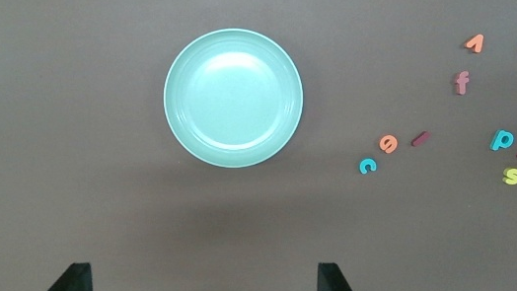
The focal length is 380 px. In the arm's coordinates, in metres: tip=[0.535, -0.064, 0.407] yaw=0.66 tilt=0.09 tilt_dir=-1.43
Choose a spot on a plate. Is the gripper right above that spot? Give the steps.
Plate: pixel (232, 92)
Spot straight below the gripper: (234, 124)
Error right in the image ≈ -0.002 m
Error up in the image ≈ 0.047 m
Image right, in the arm's axes = (cos(yaw), sin(yaw)) = (cos(0.66), sin(0.66)) = (0.790, 0.613)
Image up, in the arm's axes = (-sin(yaw), cos(yaw)) = (-0.613, 0.790)
Move = error right · image right + error up · image up = -0.002 · (0.790, 0.613) + 0.047 · (-0.613, 0.790) = (-0.030, 0.036) m
Goal = tip + move = (0.535, -0.064) + (-0.030, 0.036) = (0.505, -0.028) m
Length of the move = √((-0.030)² + 0.036²) = 0.047 m
Lined up (within 0.02 m)? 0.047 ≥ 0.02, so no
